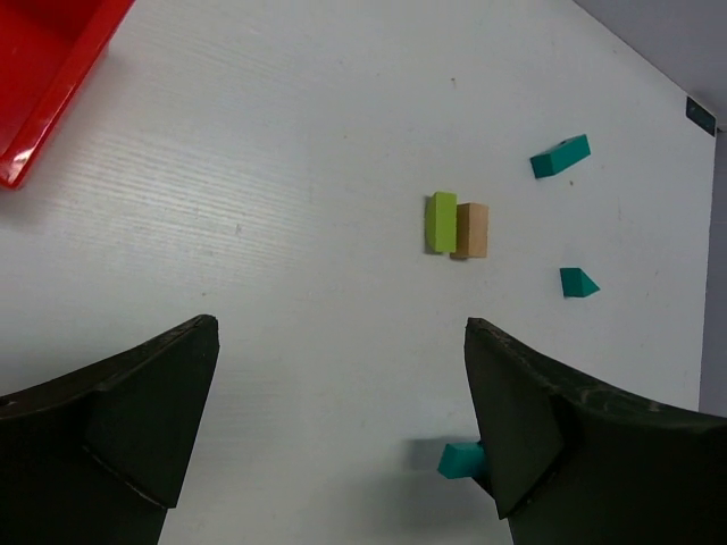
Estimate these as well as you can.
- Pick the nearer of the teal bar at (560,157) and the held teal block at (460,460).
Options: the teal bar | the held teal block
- the held teal block
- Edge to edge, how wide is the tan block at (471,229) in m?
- 0.029 m.
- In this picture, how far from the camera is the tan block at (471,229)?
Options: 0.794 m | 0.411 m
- 0.411 m
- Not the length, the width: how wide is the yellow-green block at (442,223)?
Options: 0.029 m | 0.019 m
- 0.029 m
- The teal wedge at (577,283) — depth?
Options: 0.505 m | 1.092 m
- 0.505 m
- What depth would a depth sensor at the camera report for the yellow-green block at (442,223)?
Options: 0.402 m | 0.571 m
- 0.402 m
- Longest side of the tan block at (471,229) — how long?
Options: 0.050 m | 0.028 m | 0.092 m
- 0.050 m
